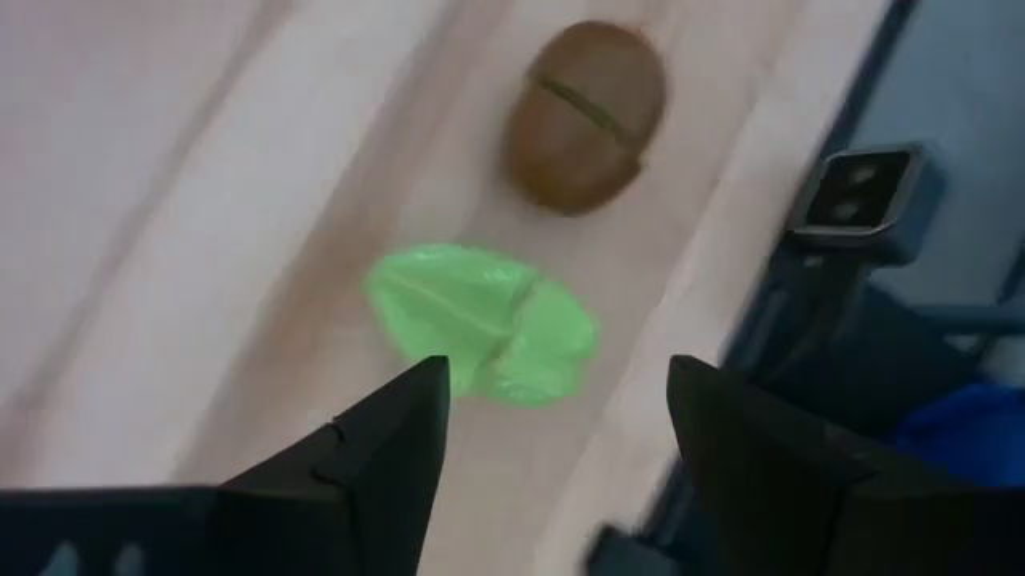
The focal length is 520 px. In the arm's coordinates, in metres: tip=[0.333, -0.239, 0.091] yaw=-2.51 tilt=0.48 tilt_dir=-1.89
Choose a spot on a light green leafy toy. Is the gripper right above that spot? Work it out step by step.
Light green leafy toy: pixel (468, 306)
Where the gripper would land: (475, 339)
Offset right in the picture: about -0.001 m
Offset up in the picture: about 0.011 m
Picture right, in the arm's axes = (cos(yaw), sin(yaw)) = (cos(-2.51), sin(-2.51)) = (-0.807, -0.590)
Picture up, in the arm's axes = (-sin(yaw), cos(yaw)) = (0.590, -0.807)
Move = offset right * picture right + offset up * picture up = -0.001 * (-0.807, -0.590) + 0.011 * (0.590, -0.807) = (0.007, -0.008) m
Target = tip + move = (0.333, -0.239) + (0.007, -0.008) = (0.340, -0.247) m
Distance to move = sqrt(0.007^2 + (-0.008)^2) = 0.011 m
Lined up (within 0.02 m)? 0.011 < 0.02, so yes
